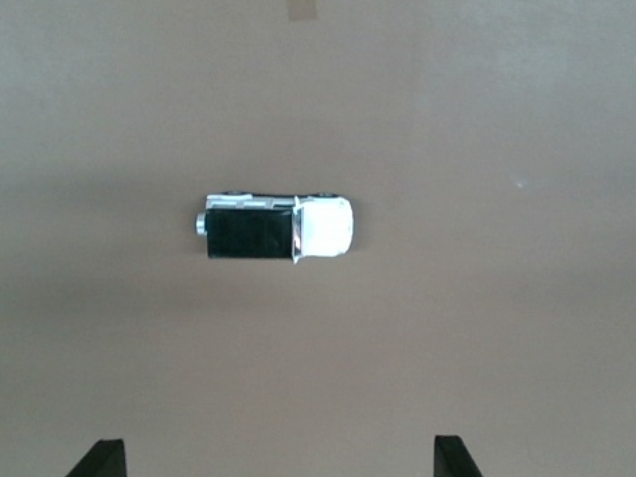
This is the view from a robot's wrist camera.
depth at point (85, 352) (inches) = 19.8
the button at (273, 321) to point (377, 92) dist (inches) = not in frame
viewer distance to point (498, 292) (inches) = 19.4
